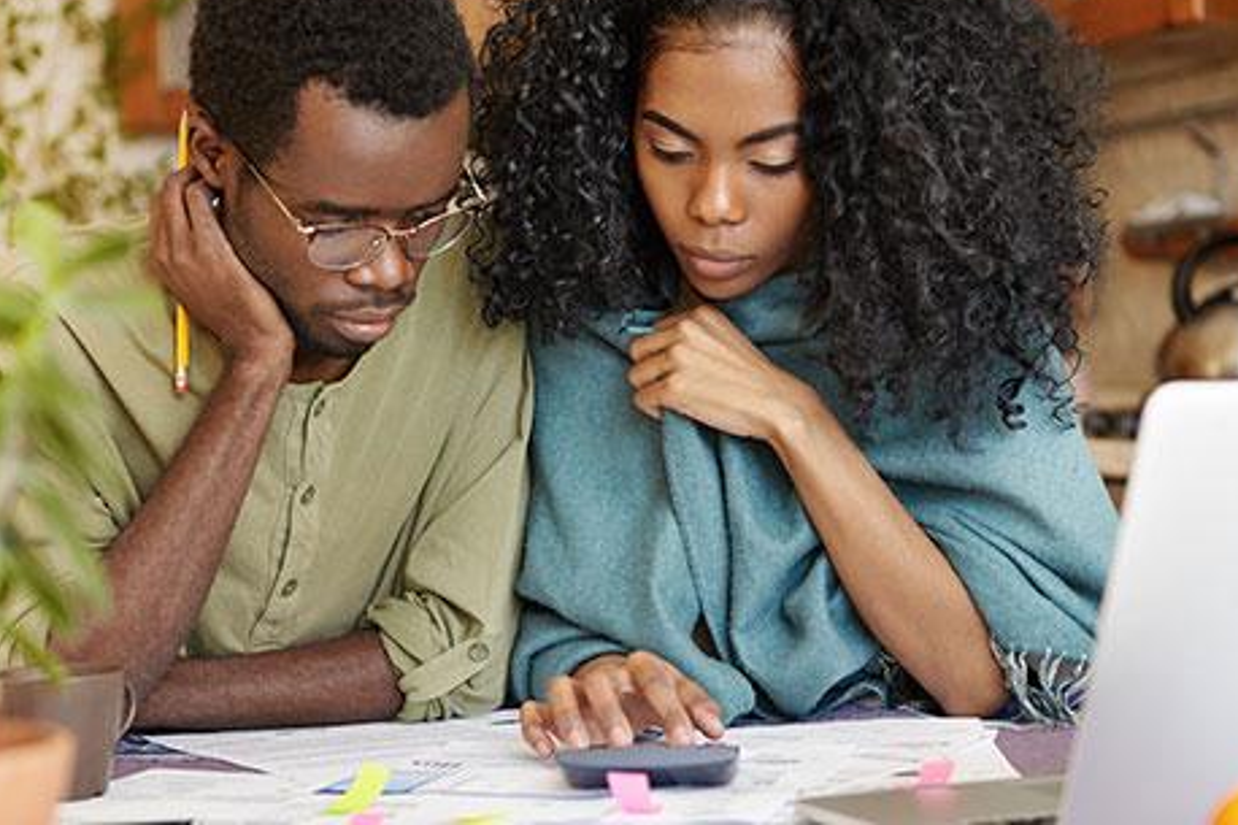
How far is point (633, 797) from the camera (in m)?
0.992
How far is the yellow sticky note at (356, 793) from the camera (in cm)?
103.4
